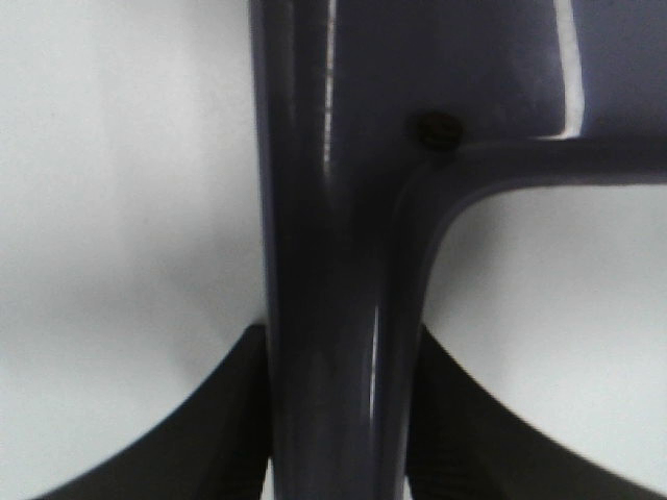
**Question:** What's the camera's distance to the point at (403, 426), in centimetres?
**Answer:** 11.0 centimeters

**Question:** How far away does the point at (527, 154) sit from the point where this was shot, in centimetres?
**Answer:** 13.0 centimeters

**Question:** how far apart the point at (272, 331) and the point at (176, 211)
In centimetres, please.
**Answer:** 4.4 centimeters

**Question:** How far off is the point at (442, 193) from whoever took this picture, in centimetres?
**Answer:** 13.2 centimeters

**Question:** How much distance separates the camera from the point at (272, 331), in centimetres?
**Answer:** 13.7 centimeters

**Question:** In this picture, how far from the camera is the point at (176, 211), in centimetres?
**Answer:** 11.0 centimeters

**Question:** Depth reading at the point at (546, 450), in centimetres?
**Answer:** 7.0 centimeters

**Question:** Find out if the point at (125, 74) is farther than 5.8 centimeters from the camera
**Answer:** yes

